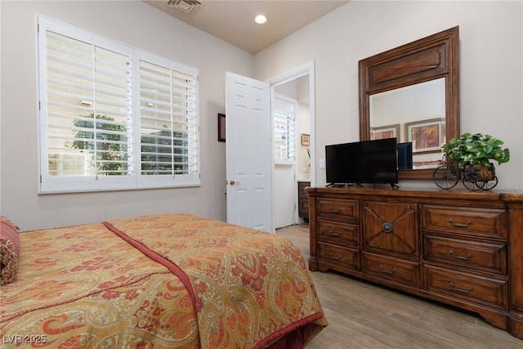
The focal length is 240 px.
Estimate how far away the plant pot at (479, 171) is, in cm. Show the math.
Endpoints: (464, 172), (495, 171)
Real size ≈ 23.3 cm
Size in the image = √((495 - 464)² + (172 - 171)²) = 31 px
Depth = focal length · real size / size in the image = 240 · 23.3 / 31 = 180.4 cm
